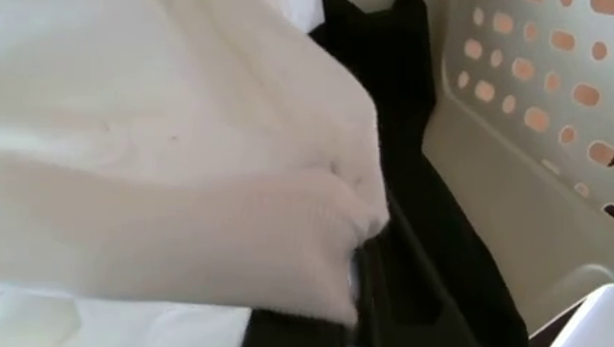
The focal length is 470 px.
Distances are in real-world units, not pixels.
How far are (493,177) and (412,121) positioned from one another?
0.320ft

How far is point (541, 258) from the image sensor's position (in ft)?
1.176

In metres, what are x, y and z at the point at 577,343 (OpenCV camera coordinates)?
(0.444, 0.278, 0.743)

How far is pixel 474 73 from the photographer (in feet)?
1.516

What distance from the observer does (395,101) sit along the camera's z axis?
469 mm

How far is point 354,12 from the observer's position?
44.4 cm

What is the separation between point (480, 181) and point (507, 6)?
0.153 m

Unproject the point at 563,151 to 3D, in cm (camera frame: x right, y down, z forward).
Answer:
(20.9, -1.8, 38.0)

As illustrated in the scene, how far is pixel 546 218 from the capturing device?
1.226 ft

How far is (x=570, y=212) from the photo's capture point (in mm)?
364

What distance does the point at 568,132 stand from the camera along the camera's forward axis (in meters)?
0.374

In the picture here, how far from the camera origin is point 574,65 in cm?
36.2

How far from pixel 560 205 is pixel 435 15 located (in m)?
0.220

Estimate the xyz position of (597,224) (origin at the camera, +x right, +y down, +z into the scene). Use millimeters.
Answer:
(218, 38, 346)

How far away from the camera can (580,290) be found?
0.331 meters

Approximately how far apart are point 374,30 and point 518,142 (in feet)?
0.554

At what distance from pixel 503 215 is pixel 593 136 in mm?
91
